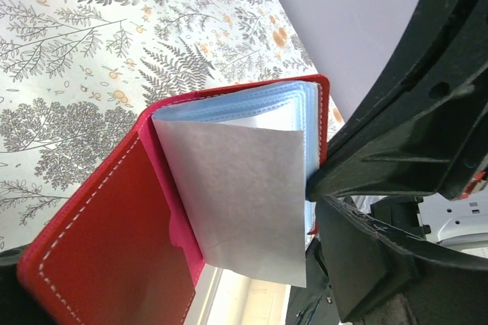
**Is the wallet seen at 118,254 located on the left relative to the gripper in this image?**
Yep.

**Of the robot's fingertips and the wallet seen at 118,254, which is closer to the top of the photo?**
The robot's fingertips.

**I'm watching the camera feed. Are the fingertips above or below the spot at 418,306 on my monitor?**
Above.

